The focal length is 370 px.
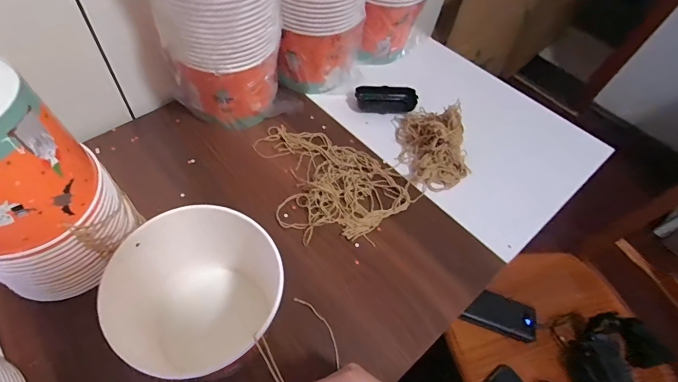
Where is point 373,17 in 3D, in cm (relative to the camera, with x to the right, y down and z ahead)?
(6.0, -31.0, 67.1)

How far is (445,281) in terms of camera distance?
1.708 ft

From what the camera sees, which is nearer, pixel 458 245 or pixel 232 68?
pixel 232 68

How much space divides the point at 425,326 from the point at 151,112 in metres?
0.571

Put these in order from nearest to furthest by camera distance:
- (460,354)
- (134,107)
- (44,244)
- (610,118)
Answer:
(44,244)
(134,107)
(460,354)
(610,118)

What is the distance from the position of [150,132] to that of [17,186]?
1.031 ft

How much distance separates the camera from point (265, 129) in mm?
632

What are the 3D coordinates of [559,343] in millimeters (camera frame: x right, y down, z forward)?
(454, 318, 801)

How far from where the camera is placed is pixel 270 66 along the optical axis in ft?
1.881

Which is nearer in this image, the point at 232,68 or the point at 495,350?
the point at 232,68

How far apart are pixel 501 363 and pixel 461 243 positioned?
0.365 meters

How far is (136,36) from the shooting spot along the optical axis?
53.1 cm

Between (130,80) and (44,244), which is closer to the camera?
(44,244)

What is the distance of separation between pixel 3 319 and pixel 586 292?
117.1cm

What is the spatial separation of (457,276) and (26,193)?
1.670ft

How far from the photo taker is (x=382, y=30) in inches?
27.64

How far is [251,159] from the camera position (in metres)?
0.593

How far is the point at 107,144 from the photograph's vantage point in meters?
0.579

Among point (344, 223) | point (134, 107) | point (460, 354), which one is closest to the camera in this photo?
point (344, 223)

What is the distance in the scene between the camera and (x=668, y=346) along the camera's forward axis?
0.857 m

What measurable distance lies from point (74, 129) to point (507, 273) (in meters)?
1.048

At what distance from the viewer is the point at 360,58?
74.0 cm

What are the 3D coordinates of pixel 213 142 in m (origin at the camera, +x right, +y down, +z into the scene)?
(-0.212, -0.081, 0.601)
